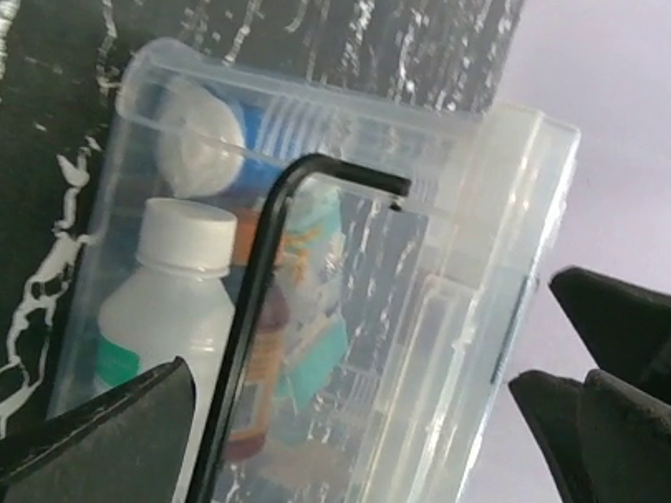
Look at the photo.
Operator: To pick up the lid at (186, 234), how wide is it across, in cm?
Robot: That'd be about 2.8 cm.
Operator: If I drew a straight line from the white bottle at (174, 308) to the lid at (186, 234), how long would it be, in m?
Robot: Looks like 0.024 m.
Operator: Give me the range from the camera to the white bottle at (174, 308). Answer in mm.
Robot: Estimated at 202 mm.
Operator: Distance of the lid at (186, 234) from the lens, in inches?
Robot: Around 7.8 in.
